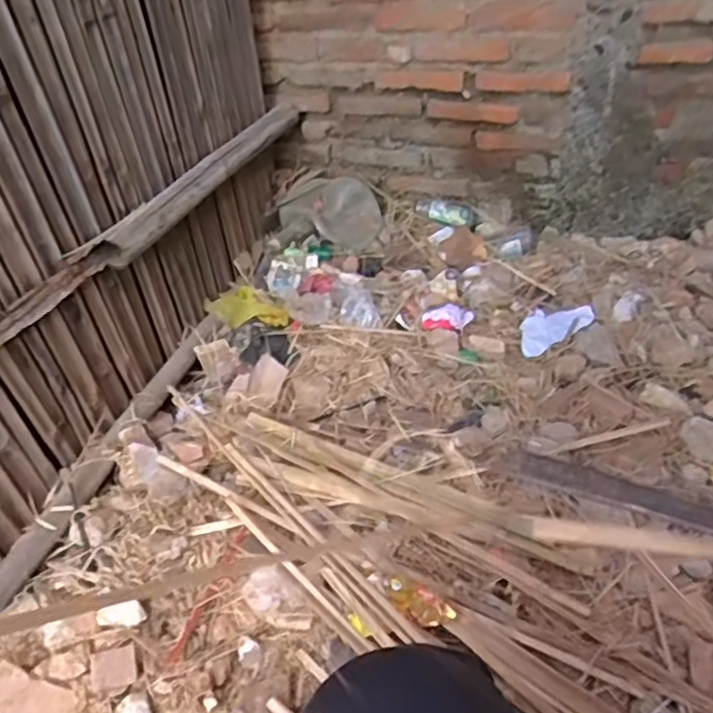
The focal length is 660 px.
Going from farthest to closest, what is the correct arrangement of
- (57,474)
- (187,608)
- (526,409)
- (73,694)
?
1. (526,409)
2. (57,474)
3. (187,608)
4. (73,694)

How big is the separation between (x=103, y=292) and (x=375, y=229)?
75.3 cm

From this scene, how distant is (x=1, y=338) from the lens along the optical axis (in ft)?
3.025

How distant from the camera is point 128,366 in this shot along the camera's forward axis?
3.988 ft

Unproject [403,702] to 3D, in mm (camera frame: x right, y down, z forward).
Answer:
(32, 235, 448)

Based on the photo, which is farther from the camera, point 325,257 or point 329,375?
point 325,257

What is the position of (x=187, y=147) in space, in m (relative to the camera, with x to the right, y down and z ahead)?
(-0.342, -0.424, 1.339)

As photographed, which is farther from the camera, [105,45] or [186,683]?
[105,45]

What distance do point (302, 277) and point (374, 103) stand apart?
1.590 ft

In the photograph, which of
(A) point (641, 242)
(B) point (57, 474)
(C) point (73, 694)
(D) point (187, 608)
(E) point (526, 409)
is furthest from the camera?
(A) point (641, 242)

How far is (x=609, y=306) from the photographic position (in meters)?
1.368

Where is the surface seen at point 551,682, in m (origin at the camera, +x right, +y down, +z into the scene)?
(0.245, 0.409, 0.829)

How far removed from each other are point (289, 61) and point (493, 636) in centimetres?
140.3

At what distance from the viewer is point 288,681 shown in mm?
866

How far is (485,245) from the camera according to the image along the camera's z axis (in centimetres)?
155.5

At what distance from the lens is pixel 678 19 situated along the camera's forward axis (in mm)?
1429

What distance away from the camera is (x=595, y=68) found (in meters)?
1.423

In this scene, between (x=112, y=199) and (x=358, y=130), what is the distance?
29.88 inches

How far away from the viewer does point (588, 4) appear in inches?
54.34

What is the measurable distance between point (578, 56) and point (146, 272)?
1.015 meters

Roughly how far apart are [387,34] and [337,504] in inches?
43.64

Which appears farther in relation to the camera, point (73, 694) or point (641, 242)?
point (641, 242)

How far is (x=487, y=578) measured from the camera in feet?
3.101
